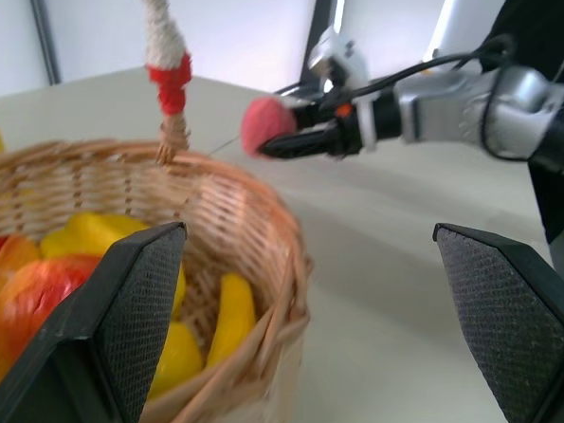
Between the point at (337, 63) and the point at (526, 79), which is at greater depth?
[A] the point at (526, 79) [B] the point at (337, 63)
B

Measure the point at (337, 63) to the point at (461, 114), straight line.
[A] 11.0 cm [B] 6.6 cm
A

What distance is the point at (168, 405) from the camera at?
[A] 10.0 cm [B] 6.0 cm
A

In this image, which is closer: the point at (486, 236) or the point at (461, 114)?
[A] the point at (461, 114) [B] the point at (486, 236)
B

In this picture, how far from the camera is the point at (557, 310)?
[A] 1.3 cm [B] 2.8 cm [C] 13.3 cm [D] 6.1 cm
D

